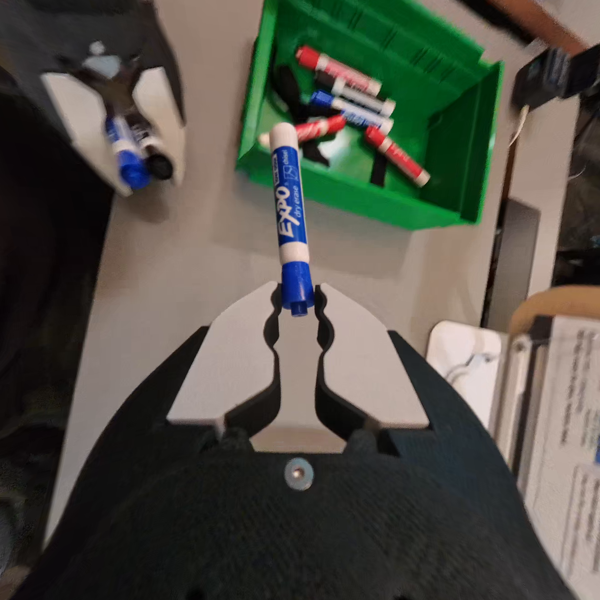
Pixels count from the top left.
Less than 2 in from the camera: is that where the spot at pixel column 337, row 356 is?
no
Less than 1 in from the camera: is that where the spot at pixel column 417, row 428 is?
no
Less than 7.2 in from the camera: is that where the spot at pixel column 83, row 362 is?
no
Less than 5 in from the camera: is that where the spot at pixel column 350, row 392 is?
yes
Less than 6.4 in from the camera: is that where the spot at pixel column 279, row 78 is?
no
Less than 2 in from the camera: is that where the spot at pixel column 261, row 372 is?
no
